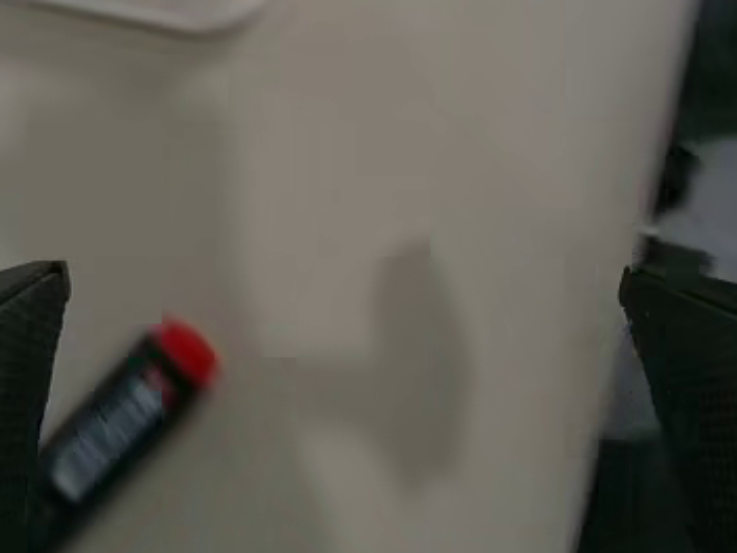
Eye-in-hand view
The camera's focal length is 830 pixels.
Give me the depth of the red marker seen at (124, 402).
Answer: 6.2 in, roughly.
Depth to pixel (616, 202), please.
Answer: Maybe 6.4 in.
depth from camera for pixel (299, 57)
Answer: Its depth is about 7.1 in.
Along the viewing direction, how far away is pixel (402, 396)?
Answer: Pixel (402, 396) sits about 6.2 in away.
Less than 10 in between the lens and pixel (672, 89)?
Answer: Yes.
